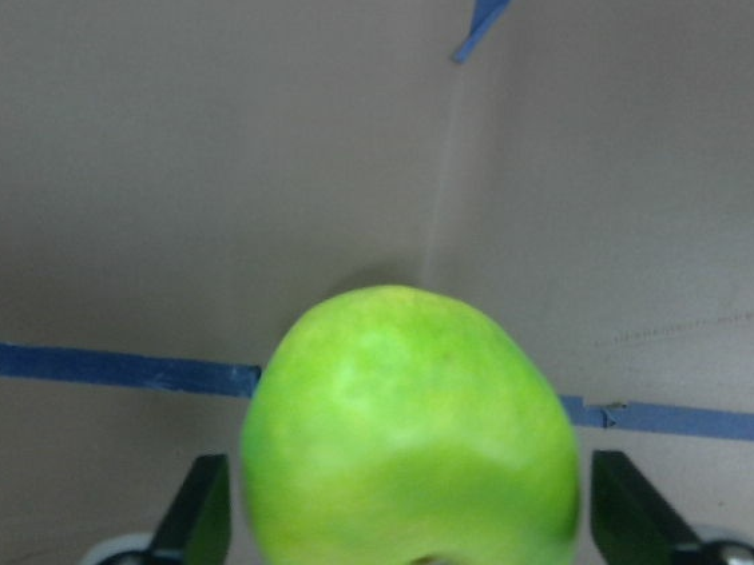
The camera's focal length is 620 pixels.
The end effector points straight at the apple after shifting 0.1 cm to the left and 1.6 cm up.
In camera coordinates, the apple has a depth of 14.0 cm.
